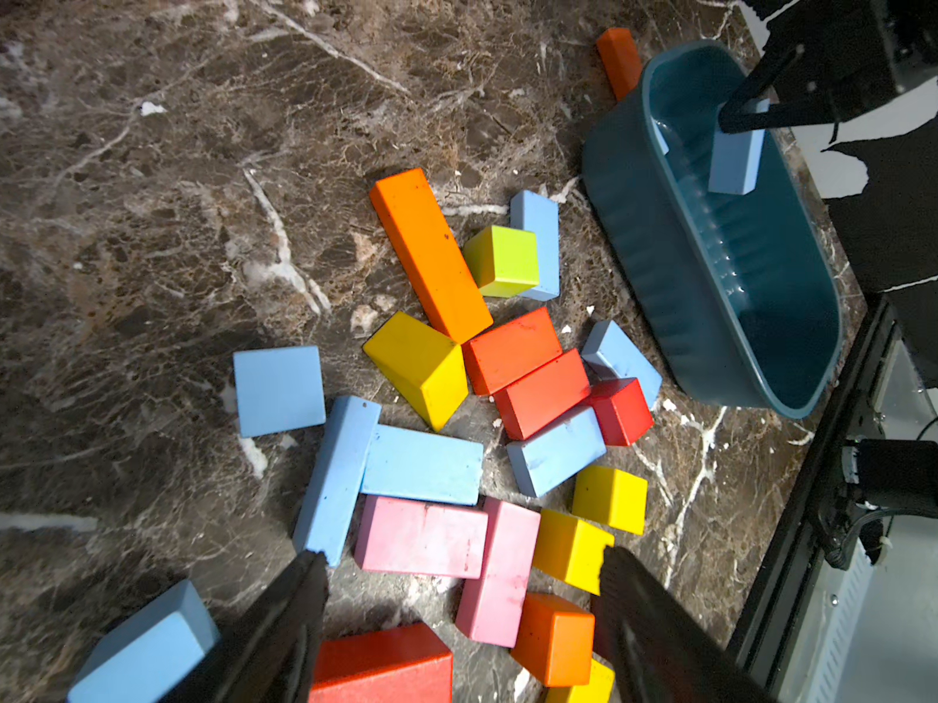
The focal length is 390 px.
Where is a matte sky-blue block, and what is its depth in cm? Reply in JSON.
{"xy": [418, 464], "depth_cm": 18.4}
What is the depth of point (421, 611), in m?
0.190
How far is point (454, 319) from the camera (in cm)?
20.6
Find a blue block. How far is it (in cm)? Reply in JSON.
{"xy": [281, 403], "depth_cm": 14.8}
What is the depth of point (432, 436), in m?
0.189
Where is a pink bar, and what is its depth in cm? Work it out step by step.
Position in the image: (414, 538)
Edges: (359, 531), (483, 549)
Span in the image = sqrt((483 - 359)**2 + (549 - 531)**2) = 125 px
Real span ~ 6.1 cm
Distance from the camera = focal length * real span / span in the image = 390 * 6.1 / 125 = 19.0 cm
